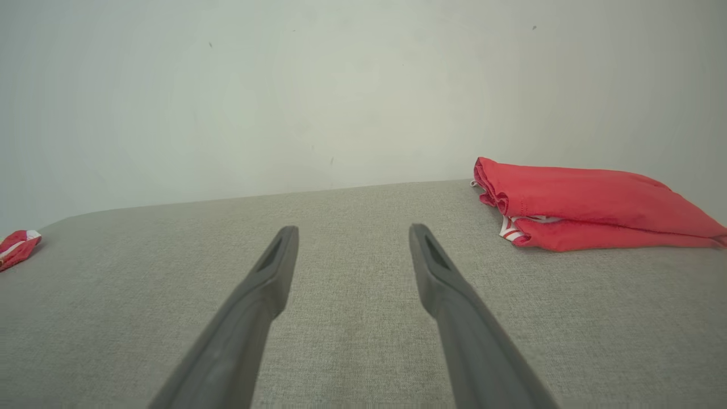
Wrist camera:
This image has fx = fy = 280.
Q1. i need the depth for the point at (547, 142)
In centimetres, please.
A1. 52.8 cm.

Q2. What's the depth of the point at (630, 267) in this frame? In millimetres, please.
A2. 224 mm.

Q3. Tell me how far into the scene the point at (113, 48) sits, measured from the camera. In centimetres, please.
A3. 51.5 cm.

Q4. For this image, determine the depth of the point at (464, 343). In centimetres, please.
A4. 6.6 cm.

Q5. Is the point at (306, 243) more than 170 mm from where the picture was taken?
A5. Yes.

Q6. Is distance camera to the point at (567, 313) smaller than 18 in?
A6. Yes.

